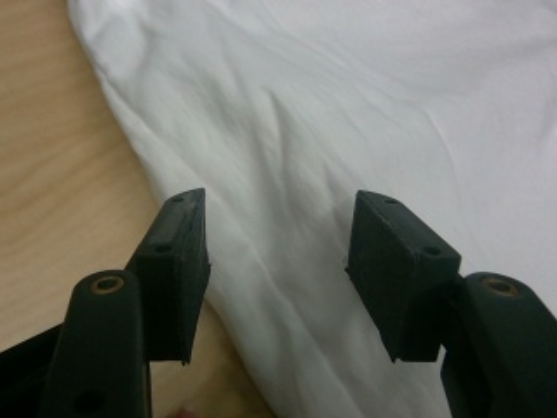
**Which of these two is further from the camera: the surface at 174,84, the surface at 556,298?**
The surface at 174,84

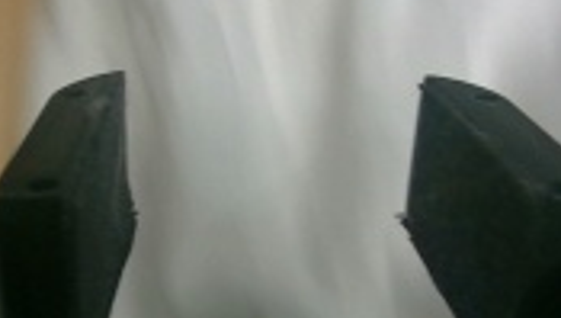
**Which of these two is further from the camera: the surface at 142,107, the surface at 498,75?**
The surface at 498,75

